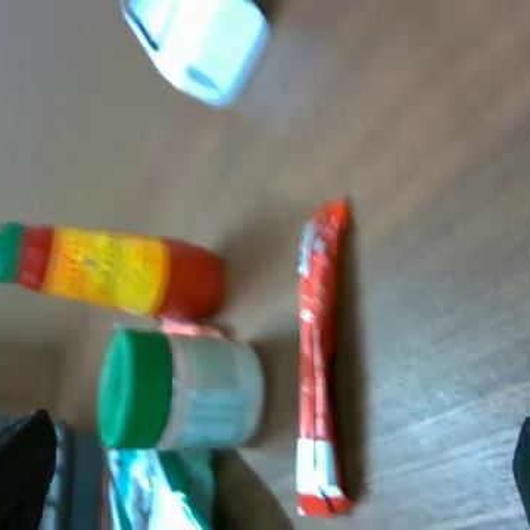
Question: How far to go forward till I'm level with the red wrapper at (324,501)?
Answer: Estimated 0.077m.

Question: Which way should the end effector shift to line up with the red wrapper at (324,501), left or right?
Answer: Going by the photo, right.

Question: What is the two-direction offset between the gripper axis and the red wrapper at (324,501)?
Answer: Go 0.017m to the right and 0.113m down.

